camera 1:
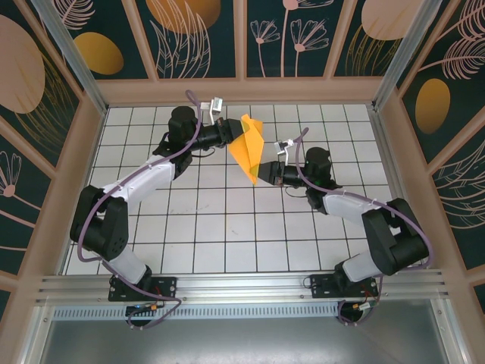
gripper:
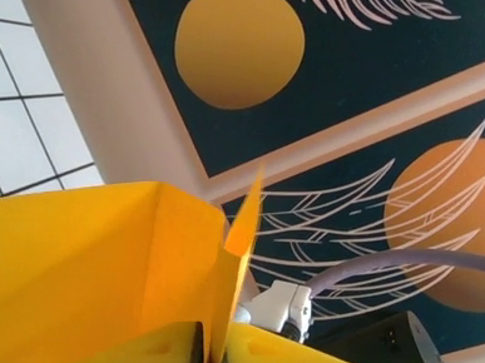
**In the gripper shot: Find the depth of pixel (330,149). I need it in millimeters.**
686 millimeters

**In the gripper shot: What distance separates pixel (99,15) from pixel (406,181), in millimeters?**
490 millimeters

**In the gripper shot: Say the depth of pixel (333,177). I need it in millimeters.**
692 millimeters

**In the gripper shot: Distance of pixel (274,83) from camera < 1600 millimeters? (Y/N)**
Y

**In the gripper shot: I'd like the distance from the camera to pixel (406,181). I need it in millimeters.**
676 millimeters

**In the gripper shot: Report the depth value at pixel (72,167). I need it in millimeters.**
597 millimeters

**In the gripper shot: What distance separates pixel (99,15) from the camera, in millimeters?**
701 millimeters

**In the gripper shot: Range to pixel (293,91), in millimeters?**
679 millimeters

